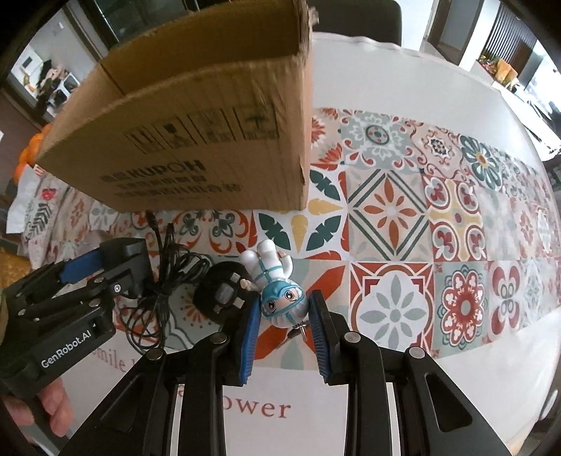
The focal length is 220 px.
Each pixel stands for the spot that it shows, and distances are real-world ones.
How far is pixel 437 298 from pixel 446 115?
0.28 m

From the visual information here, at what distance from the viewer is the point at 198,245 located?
0.20 m

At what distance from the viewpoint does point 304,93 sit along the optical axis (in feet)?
0.24

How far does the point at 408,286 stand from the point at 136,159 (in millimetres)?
239

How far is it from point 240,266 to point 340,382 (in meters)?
0.12

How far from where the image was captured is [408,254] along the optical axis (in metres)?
0.18

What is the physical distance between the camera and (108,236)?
20.3 cm

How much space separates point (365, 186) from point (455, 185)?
0.13 meters

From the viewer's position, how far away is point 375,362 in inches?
2.36

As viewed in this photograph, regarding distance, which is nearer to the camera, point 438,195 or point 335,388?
point 335,388

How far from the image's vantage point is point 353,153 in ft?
0.69

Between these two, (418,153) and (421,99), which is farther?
(421,99)

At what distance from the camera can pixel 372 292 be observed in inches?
6.93

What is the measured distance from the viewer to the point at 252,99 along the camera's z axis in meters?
0.07

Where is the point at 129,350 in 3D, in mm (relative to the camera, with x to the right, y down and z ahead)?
(-177, 126, 178)

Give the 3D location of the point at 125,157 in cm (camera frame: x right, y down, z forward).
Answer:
(-10.2, -5.5, 10.5)

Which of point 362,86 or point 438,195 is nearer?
point 438,195
